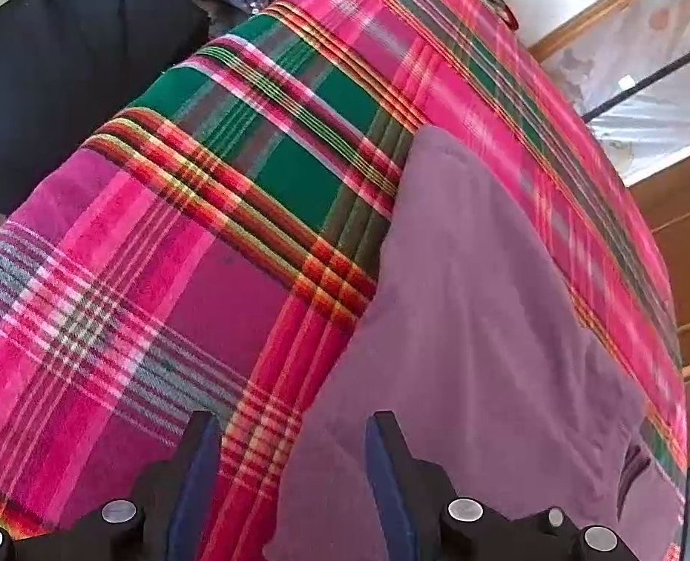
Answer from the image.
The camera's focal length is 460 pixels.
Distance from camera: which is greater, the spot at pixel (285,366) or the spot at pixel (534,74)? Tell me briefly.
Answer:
I think the spot at pixel (534,74).
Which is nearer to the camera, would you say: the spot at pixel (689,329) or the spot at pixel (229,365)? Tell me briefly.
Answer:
I'd say the spot at pixel (229,365).
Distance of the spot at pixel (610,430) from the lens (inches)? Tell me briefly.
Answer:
About 9.5in from the camera.
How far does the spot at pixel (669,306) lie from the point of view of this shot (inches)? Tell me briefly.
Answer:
The camera is 26.5in from the spot at pixel (669,306).
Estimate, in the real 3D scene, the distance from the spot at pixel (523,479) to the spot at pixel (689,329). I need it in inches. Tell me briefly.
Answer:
My estimate is 51.7in.
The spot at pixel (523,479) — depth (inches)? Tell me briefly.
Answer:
The spot at pixel (523,479) sits about 7.4in away.
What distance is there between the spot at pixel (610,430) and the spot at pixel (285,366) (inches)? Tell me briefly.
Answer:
About 8.5in apart.
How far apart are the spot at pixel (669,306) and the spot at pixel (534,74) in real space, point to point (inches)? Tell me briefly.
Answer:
It's about 18.6in.
